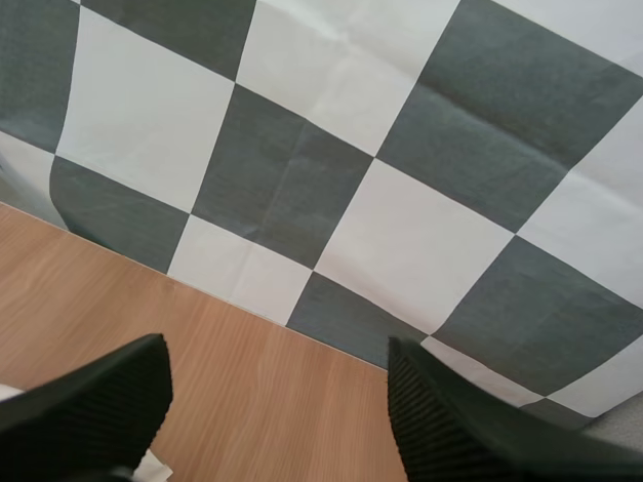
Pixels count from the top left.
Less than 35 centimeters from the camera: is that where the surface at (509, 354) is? nope
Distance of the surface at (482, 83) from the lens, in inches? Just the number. 13.1
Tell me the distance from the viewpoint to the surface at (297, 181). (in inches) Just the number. 16.7
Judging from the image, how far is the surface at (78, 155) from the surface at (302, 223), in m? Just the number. 0.257
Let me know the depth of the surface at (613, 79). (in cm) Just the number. 30.5
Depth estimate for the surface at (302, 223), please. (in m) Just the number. 0.442
